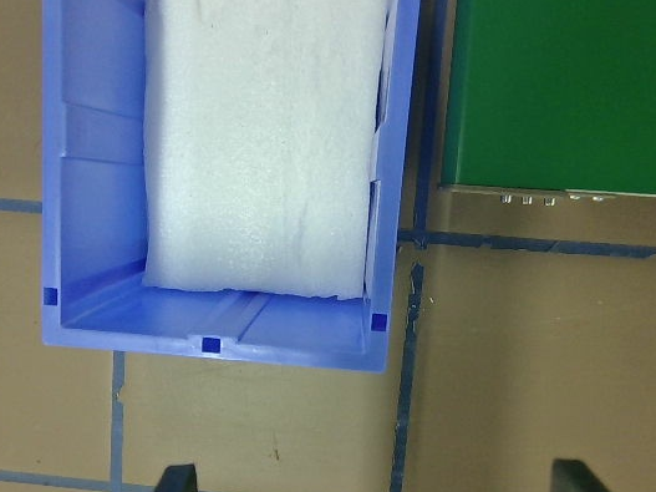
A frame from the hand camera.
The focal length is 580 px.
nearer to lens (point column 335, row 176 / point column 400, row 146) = Point column 400, row 146
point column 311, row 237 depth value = 42.7 centimeters
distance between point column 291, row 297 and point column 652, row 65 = 28.6 centimeters
